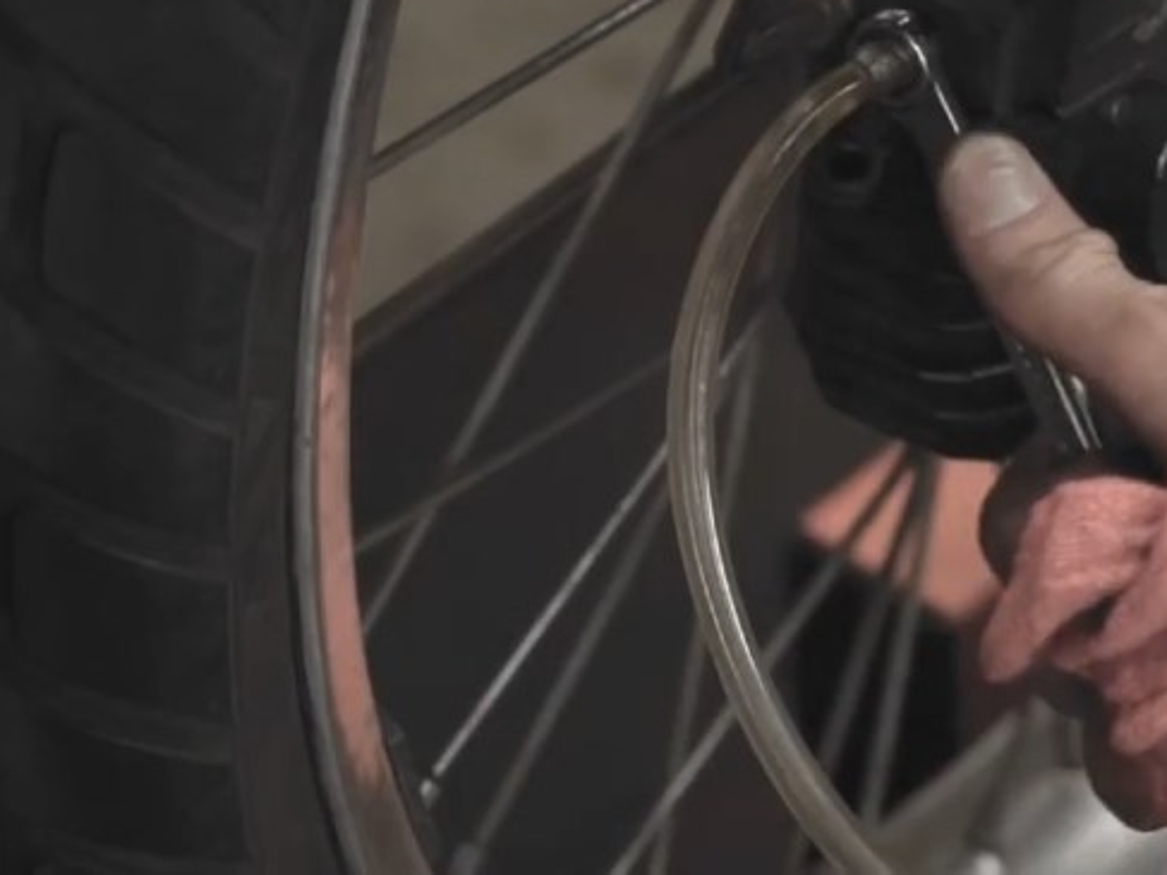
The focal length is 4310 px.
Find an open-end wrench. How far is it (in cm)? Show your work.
Position in the image: (935, 145)
Edges: (883, 15), (1084, 456)
Size in pixels = sqrt((1084 - 883)^2 + (456 - 15)^2) = 485 px
Real size: about 10.7 cm
Distance from the camera = focal length * real size / size in pixels = 4310 * 10.7 / 485 = 95.1 cm
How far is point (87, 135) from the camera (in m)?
0.801
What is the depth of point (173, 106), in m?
0.802
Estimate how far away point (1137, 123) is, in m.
0.965
